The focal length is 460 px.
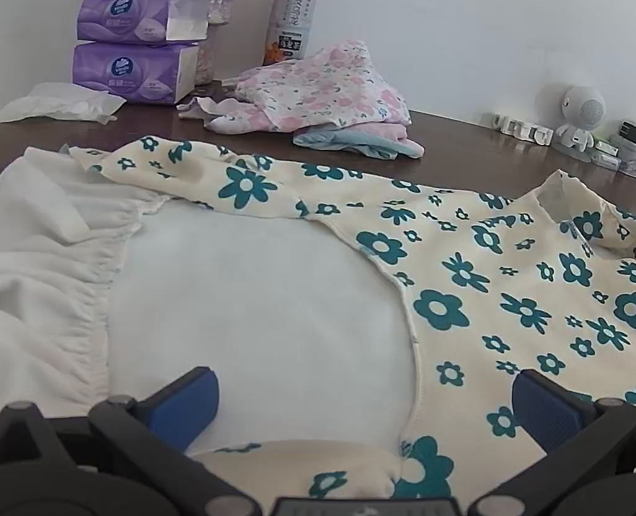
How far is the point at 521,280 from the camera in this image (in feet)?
0.87

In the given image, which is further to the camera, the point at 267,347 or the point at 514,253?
the point at 514,253

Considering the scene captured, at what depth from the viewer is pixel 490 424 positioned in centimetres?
16.0

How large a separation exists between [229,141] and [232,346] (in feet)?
0.90

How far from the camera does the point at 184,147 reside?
285 millimetres

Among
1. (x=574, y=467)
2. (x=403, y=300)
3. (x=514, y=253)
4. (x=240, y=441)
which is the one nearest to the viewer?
(x=574, y=467)

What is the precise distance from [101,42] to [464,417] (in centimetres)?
52.8

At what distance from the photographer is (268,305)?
8.29 inches

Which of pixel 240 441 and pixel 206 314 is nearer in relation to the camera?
pixel 240 441

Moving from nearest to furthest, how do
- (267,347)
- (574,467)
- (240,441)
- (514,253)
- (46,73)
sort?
(574,467) → (240,441) → (267,347) → (514,253) → (46,73)

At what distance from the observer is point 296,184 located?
31.2 cm

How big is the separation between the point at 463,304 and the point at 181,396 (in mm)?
164

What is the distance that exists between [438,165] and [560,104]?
1.505 feet

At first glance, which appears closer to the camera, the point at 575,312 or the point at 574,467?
the point at 574,467

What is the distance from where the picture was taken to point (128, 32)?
0.44m

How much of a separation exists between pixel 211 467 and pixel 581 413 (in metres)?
0.10

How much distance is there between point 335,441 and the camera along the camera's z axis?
0.492 ft

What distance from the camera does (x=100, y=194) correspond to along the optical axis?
257 mm

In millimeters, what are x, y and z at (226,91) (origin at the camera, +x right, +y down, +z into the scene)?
(-128, -226, 593)

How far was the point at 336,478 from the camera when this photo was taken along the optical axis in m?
0.13

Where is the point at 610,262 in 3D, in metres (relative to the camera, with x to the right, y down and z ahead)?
(0.216, 0.003, 0.293)

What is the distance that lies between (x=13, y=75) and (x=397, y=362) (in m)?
0.86

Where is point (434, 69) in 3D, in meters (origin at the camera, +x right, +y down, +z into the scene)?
(0.189, -0.319, 0.712)
